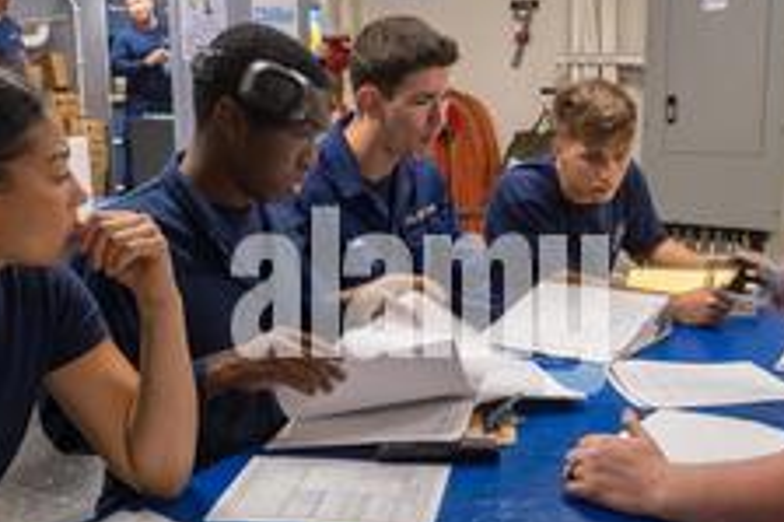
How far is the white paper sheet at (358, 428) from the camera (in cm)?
157.7
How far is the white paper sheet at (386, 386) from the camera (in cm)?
159.1
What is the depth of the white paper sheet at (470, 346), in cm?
175.8
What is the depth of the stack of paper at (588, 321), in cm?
226.7
